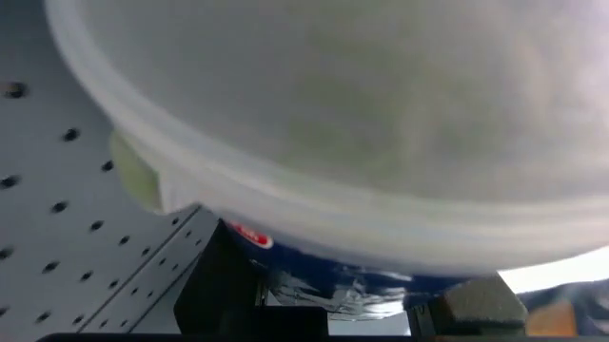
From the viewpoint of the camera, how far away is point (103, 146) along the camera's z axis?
13.9 centimetres

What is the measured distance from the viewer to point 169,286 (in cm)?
25.1

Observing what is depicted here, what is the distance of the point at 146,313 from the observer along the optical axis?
9.26 inches

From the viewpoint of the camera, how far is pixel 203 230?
0.250m

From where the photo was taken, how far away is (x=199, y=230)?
0.806 ft
